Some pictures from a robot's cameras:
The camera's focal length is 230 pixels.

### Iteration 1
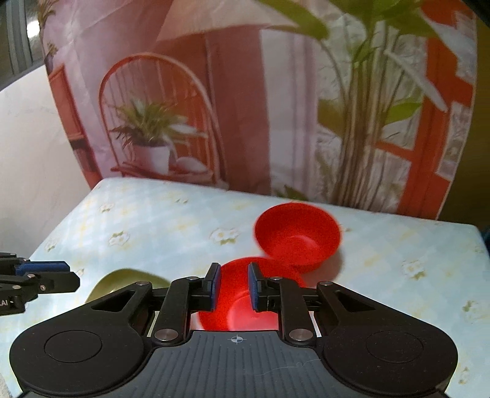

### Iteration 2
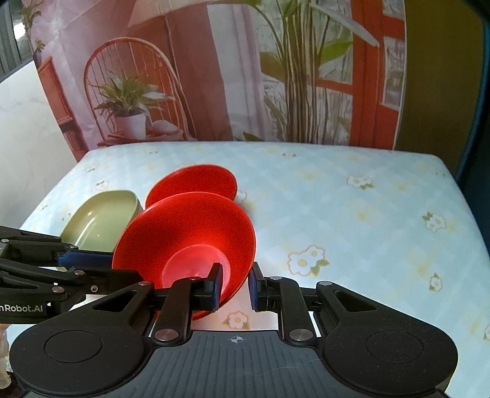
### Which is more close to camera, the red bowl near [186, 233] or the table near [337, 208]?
The red bowl.

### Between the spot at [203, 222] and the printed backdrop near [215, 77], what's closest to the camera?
Looks like the spot at [203, 222].

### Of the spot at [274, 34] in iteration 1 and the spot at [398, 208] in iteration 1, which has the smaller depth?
That's the spot at [274, 34] in iteration 1.

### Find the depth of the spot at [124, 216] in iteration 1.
Around 17.8 inches.

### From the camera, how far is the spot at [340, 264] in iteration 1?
It's 11.7 inches away.

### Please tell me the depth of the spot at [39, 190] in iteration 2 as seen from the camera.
About 35.1 inches.

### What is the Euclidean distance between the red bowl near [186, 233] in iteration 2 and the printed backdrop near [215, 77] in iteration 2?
Roughly 16.6 inches.

